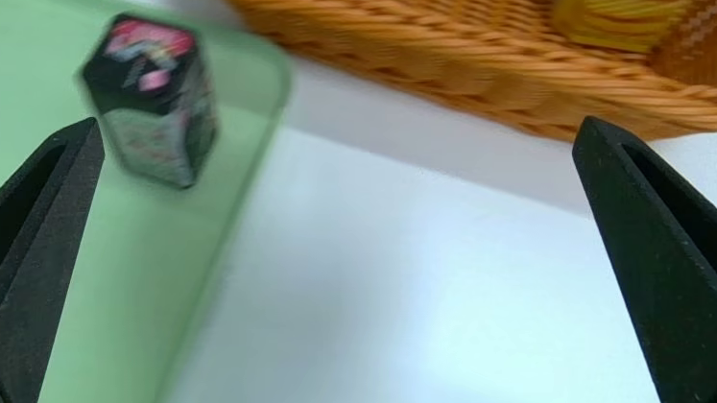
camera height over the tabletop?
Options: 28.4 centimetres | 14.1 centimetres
28.4 centimetres
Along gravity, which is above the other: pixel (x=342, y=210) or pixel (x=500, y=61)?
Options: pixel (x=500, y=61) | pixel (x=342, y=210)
pixel (x=500, y=61)
